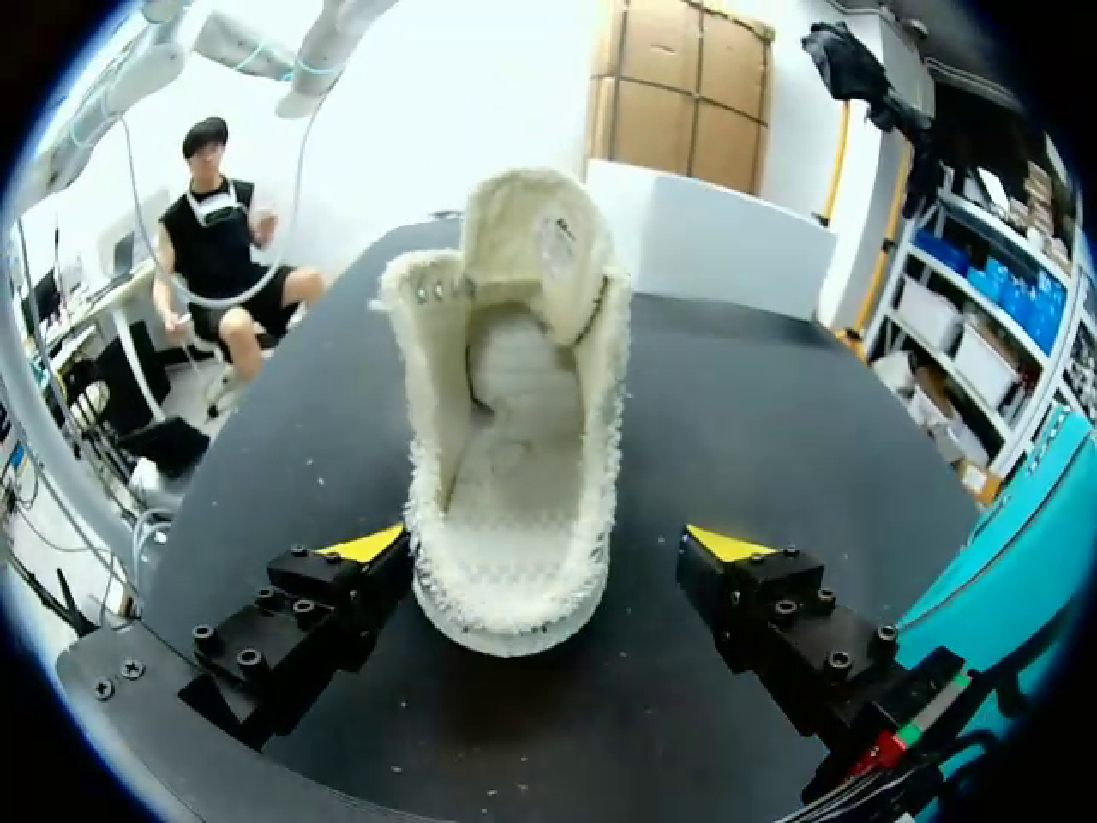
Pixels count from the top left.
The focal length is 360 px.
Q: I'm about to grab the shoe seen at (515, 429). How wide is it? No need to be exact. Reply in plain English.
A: The span of the shoe seen at (515, 429) from edge to edge is 8 cm.
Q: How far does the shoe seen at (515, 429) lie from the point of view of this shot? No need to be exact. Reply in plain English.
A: The distance between the lens and the shoe seen at (515, 429) is 18 cm.
